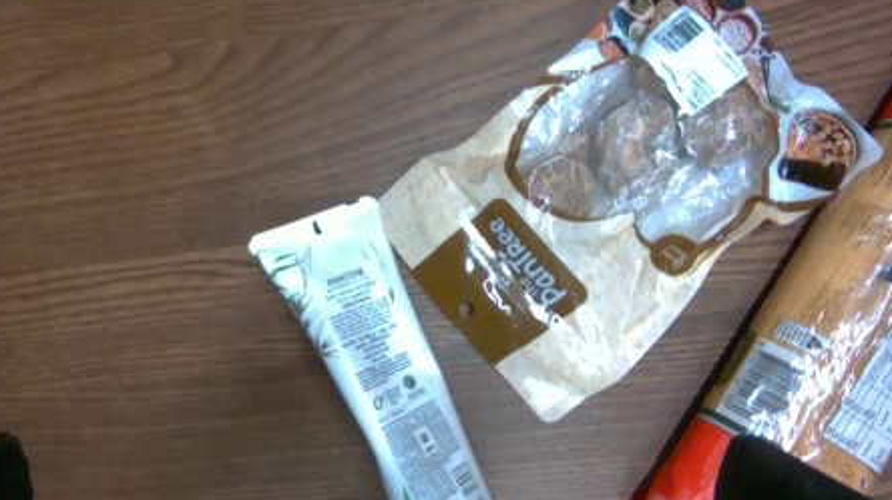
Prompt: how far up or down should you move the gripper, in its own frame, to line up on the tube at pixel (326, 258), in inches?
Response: 3.4 in down.

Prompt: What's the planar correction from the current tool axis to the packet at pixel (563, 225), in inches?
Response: 4.1 in right, 2.7 in down.

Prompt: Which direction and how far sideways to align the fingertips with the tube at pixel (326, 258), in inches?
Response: 0.7 in left.

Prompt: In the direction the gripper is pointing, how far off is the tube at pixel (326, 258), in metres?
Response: 0.235 m.

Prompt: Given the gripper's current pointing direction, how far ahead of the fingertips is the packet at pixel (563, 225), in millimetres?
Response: 234 mm.

